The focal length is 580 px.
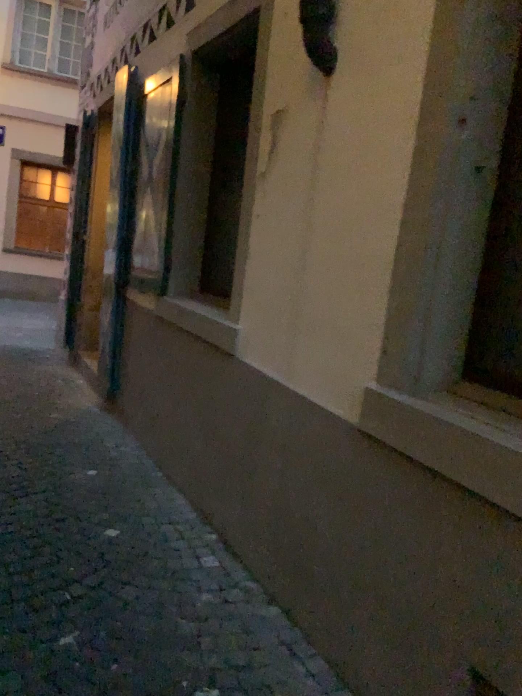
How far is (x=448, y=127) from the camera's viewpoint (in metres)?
1.67

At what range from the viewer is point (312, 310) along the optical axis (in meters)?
2.29

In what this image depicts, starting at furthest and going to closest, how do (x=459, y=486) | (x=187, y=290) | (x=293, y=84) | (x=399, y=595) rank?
(x=187, y=290)
(x=293, y=84)
(x=399, y=595)
(x=459, y=486)

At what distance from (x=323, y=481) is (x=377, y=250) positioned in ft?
2.79

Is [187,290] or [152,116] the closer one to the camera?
[187,290]

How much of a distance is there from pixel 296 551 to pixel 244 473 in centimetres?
51

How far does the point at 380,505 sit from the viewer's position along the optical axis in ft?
6.01

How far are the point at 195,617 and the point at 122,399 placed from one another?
2.70 metres

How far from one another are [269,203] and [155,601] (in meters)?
1.75

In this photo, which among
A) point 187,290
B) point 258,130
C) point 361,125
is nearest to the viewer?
point 361,125

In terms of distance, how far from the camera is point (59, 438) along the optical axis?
4070 mm

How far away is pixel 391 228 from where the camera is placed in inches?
73.7

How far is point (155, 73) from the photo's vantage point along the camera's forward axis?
4.32 metres

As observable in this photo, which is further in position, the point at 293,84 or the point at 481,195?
the point at 293,84

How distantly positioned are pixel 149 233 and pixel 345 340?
250 cm

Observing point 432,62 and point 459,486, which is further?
point 432,62

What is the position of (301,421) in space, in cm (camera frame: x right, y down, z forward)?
(16, 32, 228)

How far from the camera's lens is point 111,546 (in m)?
2.67

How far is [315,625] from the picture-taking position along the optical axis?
212cm

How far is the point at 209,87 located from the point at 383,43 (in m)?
1.95

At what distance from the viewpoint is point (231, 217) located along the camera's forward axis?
148 inches

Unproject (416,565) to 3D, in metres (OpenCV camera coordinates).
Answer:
(0.45, 0.65, 1.68)

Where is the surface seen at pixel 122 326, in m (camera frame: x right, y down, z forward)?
(-1.12, -0.11, 4.72)
